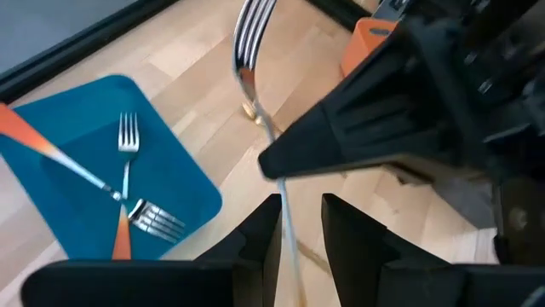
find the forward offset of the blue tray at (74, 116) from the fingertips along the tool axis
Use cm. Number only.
18.9
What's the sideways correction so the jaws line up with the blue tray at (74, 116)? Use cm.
22.4 to the left
